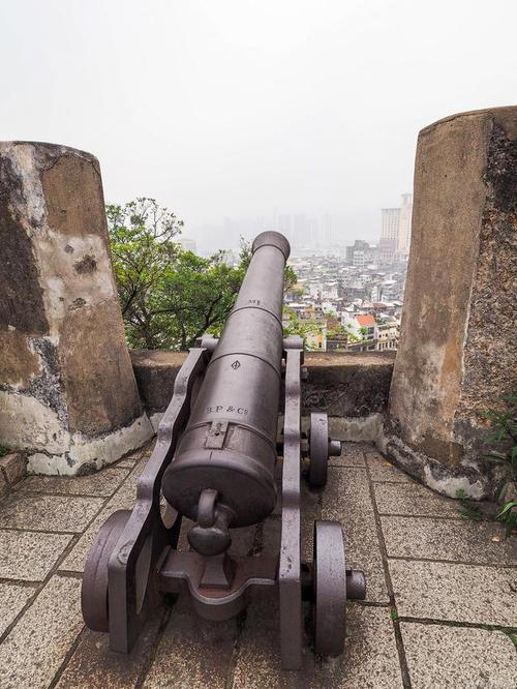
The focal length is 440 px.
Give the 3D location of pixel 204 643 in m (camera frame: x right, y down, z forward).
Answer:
(-0.23, 1.26, 1.86)

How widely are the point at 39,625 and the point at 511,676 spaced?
6.43 feet

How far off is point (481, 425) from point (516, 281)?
34.0 inches

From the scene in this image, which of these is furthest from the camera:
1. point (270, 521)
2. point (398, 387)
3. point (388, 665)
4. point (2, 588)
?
point (398, 387)

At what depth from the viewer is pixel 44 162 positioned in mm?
2619

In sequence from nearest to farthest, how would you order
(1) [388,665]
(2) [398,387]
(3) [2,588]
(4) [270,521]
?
(1) [388,665]
(3) [2,588]
(4) [270,521]
(2) [398,387]

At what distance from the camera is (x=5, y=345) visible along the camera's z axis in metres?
2.95

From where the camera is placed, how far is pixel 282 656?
1.68 m

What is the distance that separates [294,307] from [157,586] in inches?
469

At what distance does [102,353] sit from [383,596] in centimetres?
228

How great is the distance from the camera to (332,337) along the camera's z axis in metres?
10.2

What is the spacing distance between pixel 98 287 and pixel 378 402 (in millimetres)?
2257

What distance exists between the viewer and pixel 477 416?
8.68 feet

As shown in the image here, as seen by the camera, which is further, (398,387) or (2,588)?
(398,387)

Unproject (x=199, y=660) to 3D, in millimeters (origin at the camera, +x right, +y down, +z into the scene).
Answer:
(-241, 1279, 1791)

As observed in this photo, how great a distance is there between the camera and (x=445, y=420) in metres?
2.74

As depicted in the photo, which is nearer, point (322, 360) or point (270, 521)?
point (270, 521)

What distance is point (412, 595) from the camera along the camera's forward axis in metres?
2.07

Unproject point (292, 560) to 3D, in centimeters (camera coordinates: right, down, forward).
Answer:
(13, 83, 171)

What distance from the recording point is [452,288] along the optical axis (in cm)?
257

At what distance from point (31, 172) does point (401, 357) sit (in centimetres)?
262

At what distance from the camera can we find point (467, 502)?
2693 millimetres

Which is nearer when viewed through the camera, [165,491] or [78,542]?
[165,491]
